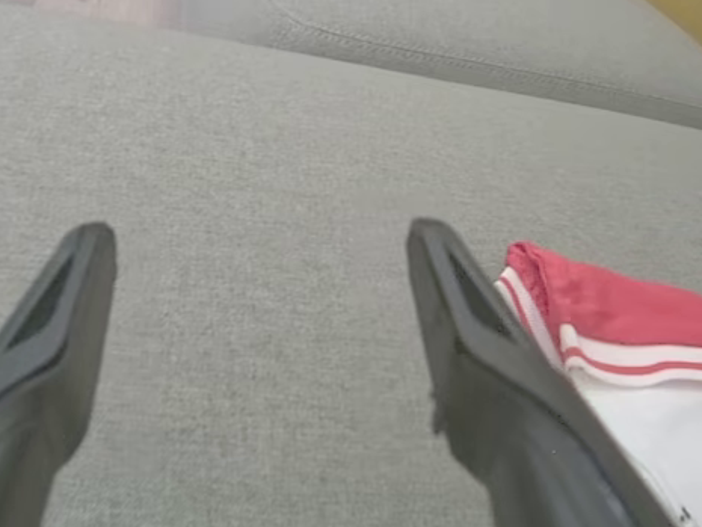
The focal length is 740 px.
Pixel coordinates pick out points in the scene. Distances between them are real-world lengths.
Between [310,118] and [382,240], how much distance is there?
9.9 cm

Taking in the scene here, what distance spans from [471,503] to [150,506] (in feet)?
0.306

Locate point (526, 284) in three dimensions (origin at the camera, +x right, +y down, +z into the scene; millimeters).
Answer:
(65, 7, 291)

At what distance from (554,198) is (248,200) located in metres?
0.158

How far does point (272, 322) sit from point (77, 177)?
9.9 cm

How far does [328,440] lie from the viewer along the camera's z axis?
227mm

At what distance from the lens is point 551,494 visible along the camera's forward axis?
7.3 centimetres

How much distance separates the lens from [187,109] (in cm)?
34.3

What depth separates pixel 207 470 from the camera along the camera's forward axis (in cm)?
20.7

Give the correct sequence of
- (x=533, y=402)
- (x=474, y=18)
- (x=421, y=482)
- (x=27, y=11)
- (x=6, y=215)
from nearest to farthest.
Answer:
(x=533, y=402) < (x=421, y=482) < (x=6, y=215) < (x=27, y=11) < (x=474, y=18)

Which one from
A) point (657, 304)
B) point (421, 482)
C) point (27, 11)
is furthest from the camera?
point (27, 11)

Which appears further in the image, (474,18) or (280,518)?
(474,18)

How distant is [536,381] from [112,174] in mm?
238

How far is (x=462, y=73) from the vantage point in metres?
0.649

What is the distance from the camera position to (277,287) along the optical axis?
0.265 m

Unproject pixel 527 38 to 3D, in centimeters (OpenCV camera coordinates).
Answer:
(16.1, -20.7, 68.2)

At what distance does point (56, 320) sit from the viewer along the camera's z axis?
0.081m

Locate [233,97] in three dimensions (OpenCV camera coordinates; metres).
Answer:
(-0.060, -0.085, 0.368)

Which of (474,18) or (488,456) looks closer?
(488,456)

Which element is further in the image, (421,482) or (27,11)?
(27,11)

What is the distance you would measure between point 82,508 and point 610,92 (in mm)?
631

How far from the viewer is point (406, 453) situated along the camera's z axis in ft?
0.764

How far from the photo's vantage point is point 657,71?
72.8 cm
